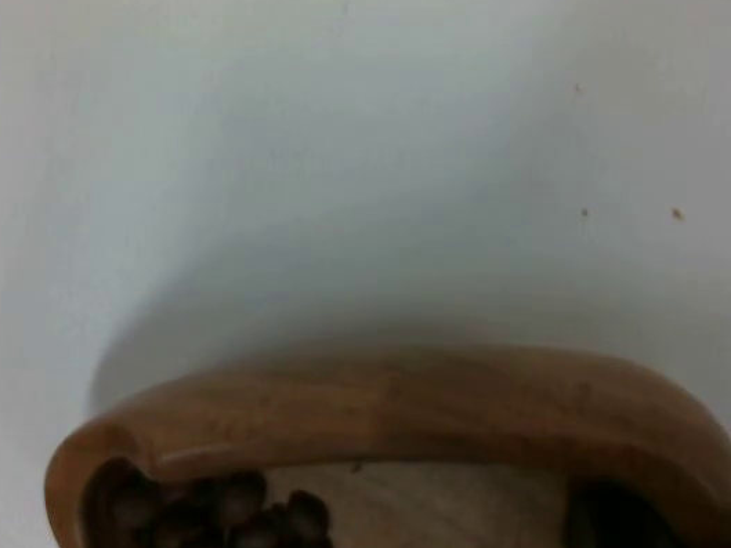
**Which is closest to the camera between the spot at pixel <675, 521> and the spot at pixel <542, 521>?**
spot at pixel <675, 521>

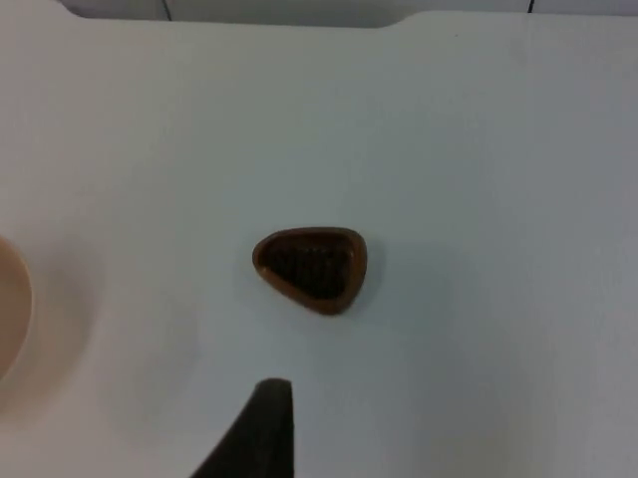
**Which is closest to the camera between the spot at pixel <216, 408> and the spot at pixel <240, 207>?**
spot at pixel <216, 408>

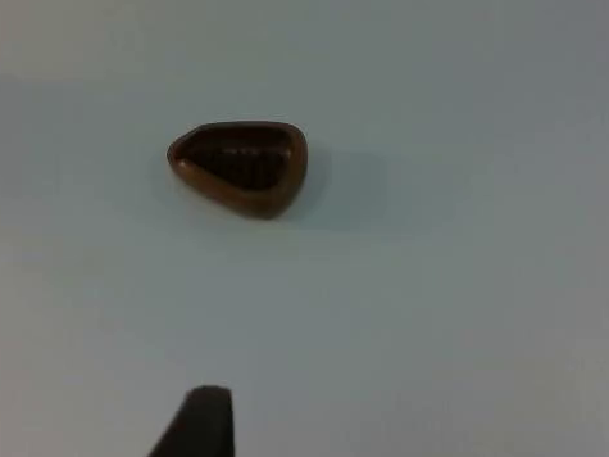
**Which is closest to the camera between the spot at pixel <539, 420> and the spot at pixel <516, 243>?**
spot at pixel <539, 420>

